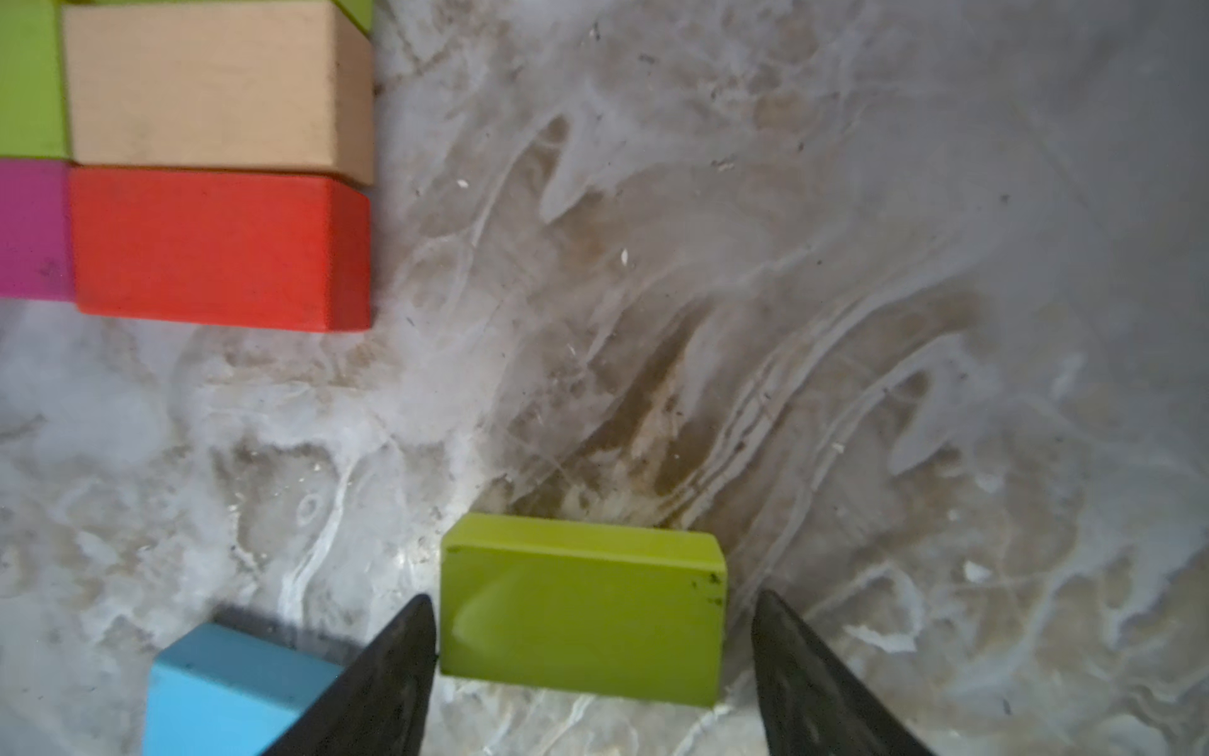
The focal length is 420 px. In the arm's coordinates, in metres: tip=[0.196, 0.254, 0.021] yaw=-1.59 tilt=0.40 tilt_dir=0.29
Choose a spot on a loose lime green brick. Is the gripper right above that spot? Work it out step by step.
Loose lime green brick: pixel (582, 629)
Spot straight below the gripper: (598, 617)
Offset right in the picture ≈ -0.003 m
Offset up in the picture ≈ 0.002 m
Picture right, in the arm's axes = (cos(yaw), sin(yaw)) = (cos(-1.59), sin(-1.59)) = (-0.019, -1.000)
Picture up, in the arm's axes = (-sin(yaw), cos(yaw)) = (1.000, -0.019)
Move = offset right × picture right + offset up × picture up = -0.003 × (-0.019, -1.000) + 0.002 × (1.000, -0.019) = (0.002, 0.003) m
Target = tip + move = (0.196, 0.254) + (0.002, 0.003) = (0.198, 0.257) m
Distance to move = √(0.002² + 0.003²) = 0.004 m
Lined up (within 0.02 m)? 0.004 < 0.02, so yes
